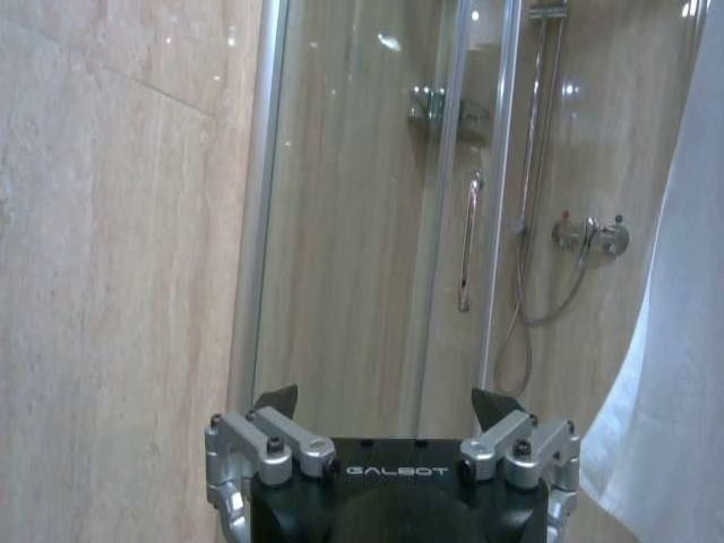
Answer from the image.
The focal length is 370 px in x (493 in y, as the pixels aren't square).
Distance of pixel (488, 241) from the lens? Looks like 527 mm.
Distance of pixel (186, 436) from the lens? Looks like 641 mm.
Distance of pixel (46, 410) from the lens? Looks like 468 mm.
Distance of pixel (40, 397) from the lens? Looks like 460 mm.
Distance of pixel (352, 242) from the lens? Looks like 607 mm.
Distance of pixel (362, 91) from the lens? Looks like 611 mm.
